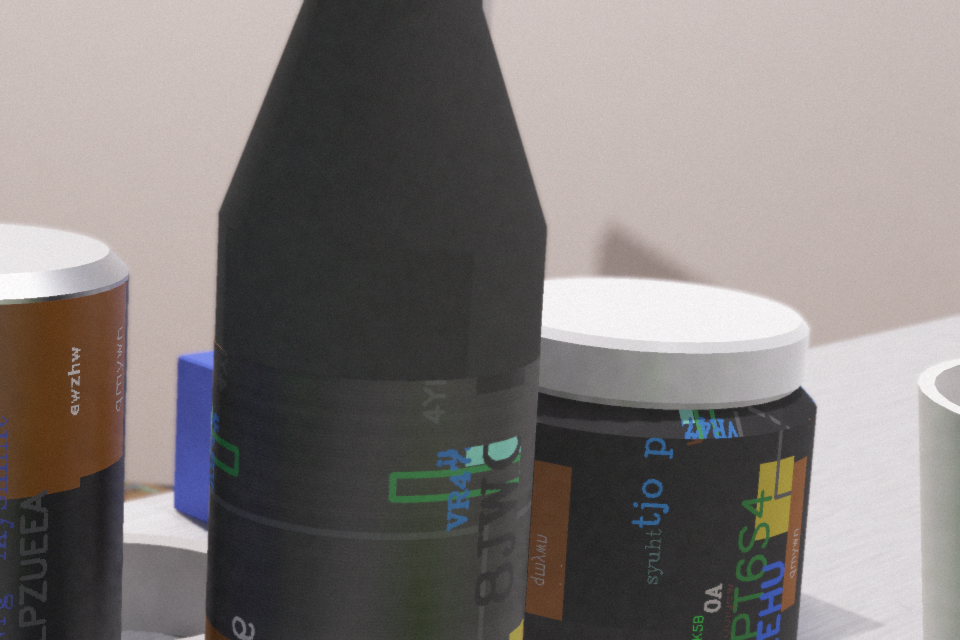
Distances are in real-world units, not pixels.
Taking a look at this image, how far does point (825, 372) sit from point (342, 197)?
58.2 centimetres

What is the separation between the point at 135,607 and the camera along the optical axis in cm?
58.3

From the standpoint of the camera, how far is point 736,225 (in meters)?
3.361

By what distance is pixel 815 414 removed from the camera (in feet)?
1.651

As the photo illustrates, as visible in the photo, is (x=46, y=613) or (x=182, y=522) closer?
(x=46, y=613)

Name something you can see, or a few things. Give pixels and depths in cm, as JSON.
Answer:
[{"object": "jar", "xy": [668, 464], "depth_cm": 47.6}]

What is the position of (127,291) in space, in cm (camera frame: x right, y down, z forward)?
(-7.1, -0.6, 44.5)

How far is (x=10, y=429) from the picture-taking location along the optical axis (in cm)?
42.1

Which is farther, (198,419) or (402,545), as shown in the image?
(198,419)

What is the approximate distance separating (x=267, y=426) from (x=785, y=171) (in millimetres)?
3001

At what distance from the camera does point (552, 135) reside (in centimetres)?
335.9

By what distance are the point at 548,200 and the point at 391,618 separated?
3.001 meters

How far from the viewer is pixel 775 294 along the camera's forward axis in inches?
132.95

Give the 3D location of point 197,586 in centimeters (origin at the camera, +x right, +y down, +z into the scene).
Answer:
(-7.3, 6.9, 57.7)

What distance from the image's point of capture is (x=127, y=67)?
133.75 inches

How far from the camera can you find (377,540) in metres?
0.387

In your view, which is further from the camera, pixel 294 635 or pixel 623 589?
pixel 623 589
